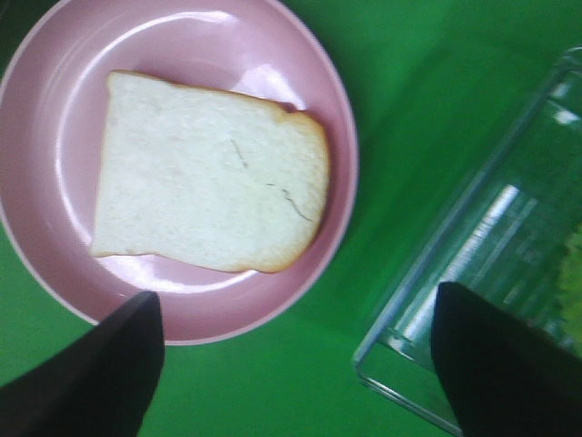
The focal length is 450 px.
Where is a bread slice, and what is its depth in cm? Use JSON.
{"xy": [215, 175], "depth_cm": 25.2}
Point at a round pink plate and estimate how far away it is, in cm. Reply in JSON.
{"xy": [249, 47], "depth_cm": 25.1}
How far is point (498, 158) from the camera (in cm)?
26.0
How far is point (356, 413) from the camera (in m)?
0.295
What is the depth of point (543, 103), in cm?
25.2
